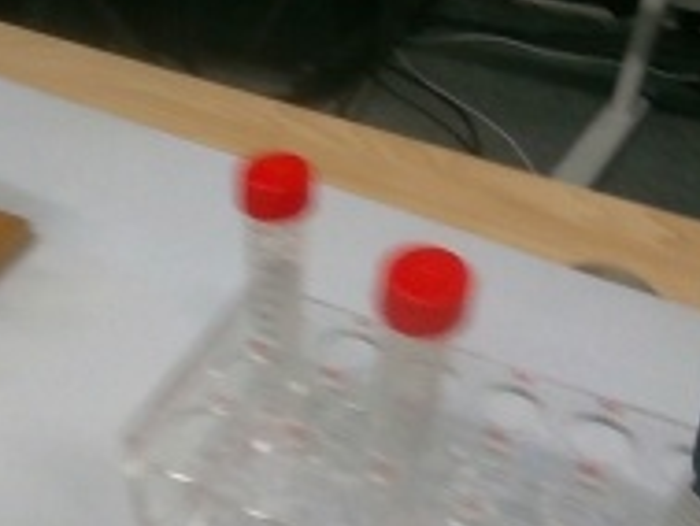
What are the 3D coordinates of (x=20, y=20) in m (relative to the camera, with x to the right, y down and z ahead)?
(-0.650, -0.482, 1.518)

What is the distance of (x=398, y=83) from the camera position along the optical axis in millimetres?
1861

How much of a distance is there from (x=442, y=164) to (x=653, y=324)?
0.17 meters

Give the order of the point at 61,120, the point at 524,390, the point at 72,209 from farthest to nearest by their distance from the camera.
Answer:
the point at 61,120 > the point at 72,209 > the point at 524,390

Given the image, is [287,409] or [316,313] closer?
[287,409]

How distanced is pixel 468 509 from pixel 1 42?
55.5 cm

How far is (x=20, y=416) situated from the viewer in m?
0.30

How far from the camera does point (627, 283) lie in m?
0.42

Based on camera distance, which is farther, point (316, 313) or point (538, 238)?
point (538, 238)

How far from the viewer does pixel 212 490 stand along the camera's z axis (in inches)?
8.10

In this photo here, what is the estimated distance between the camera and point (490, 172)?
488mm

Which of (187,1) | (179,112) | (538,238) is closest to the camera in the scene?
(538,238)

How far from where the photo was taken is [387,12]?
1741mm

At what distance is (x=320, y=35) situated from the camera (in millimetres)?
1627

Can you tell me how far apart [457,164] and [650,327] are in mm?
167

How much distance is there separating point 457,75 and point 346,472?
1761 millimetres

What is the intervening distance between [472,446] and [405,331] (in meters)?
0.05

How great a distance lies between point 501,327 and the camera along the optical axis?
1.178ft

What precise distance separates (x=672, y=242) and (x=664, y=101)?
4.886ft

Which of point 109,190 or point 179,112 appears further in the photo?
point 179,112

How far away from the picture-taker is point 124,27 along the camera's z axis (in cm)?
160.7

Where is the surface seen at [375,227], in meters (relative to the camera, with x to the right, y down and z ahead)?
(0.011, -0.018, 0.410)

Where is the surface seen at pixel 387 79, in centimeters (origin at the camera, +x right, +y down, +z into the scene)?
(7.7, -41.6, 186.8)
